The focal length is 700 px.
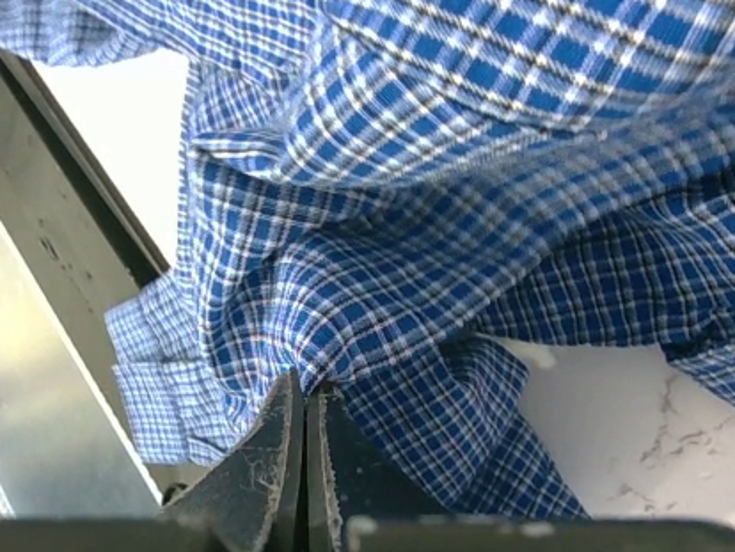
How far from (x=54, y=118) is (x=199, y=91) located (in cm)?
22.7

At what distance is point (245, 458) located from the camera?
9.7cm

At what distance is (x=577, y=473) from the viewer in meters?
0.235

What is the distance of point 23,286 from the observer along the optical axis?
547 mm

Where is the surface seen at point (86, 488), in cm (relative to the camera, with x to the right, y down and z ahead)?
(-23.5, 17.7, 55.5)

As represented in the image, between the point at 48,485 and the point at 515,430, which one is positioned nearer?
the point at 515,430

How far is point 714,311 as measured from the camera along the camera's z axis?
0.170 metres

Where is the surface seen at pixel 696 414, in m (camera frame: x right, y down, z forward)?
(0.095, 0.040, 0.205)

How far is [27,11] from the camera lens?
1.369 feet

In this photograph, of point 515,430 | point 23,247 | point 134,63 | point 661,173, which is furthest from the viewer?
point 23,247

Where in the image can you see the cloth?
(497, 87)

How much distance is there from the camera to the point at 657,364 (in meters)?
0.210

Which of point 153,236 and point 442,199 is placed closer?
point 442,199

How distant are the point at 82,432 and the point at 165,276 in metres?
0.226

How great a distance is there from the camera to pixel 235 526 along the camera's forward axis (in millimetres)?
73

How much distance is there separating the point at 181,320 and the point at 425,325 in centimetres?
25.0

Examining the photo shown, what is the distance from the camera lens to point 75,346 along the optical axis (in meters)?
0.502

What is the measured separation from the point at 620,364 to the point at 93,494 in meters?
0.469
